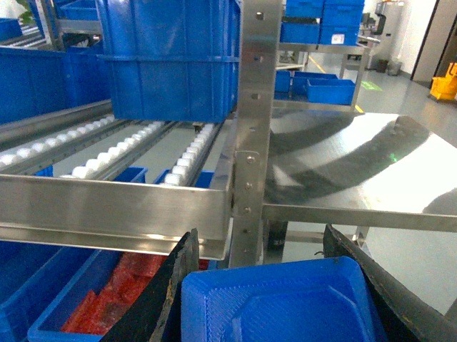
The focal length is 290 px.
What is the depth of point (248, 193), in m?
0.48
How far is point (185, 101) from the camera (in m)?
0.77
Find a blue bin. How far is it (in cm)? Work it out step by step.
Location: (313, 299)
Endpoints: (182, 299), (371, 299)
Span in pixels = 371 − 182 = 189 px
Real span ≈ 4.3 cm
Depth = focal length × real span / span in pixels = 290 × 4.3 / 189 = 6.6 cm
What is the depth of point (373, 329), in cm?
6.4
